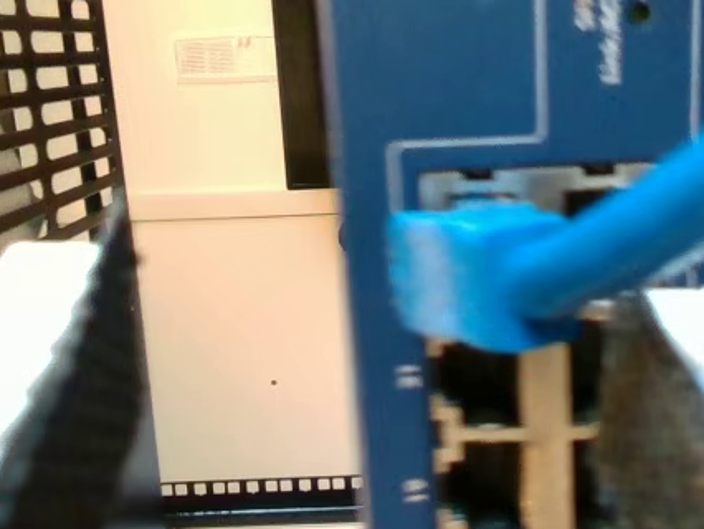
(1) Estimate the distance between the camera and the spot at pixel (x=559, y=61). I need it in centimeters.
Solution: 11.0
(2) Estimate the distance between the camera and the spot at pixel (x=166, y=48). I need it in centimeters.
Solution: 253.8
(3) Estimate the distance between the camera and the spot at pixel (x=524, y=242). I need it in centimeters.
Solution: 9.1
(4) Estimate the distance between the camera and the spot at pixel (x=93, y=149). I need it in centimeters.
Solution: 50.3
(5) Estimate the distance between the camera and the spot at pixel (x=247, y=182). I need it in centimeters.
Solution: 257.5
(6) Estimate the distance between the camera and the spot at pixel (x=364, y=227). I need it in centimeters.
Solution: 11.7
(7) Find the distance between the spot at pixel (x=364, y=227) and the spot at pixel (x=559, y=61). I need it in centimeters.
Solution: 2.9
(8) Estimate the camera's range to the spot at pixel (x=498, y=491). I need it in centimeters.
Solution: 13.0
